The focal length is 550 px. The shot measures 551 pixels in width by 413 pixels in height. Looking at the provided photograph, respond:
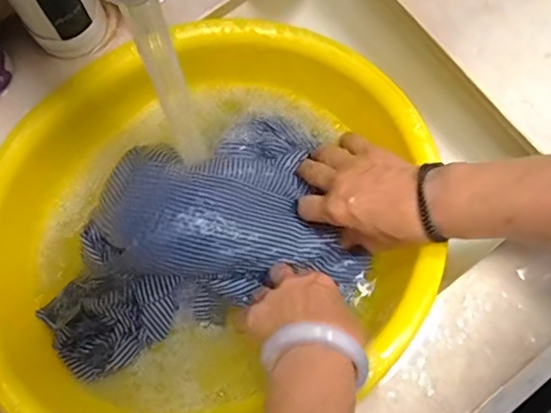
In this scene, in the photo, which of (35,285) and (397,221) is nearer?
(397,221)

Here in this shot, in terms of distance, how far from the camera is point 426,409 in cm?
40.5

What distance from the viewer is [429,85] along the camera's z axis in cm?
50.6

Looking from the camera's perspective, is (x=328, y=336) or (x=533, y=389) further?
(x=533, y=389)

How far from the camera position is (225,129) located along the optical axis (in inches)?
20.12

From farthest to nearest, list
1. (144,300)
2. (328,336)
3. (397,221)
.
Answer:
(144,300) → (397,221) → (328,336)

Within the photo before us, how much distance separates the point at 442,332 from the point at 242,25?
11.61 inches

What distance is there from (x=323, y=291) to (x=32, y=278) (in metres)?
0.25

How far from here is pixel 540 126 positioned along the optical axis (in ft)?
1.49

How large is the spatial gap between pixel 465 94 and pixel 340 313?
219mm

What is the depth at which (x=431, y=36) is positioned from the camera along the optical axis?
0.47 metres

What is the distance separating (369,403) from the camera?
0.40m

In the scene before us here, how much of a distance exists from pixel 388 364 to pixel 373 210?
113 millimetres

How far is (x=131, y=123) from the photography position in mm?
516

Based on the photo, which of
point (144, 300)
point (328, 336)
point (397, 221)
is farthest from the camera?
point (144, 300)

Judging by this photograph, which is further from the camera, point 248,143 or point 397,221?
point 248,143

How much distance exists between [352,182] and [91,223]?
223mm

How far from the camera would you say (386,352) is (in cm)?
40.9

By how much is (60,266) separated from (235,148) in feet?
0.63

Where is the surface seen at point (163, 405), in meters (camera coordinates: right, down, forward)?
(-0.096, 0.171, 0.468)

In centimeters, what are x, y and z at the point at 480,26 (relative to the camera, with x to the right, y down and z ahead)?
(17.3, -15.3, 47.8)

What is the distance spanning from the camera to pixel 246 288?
49.1cm

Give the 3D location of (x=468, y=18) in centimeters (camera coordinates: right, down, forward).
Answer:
(16.4, -16.0, 48.1)
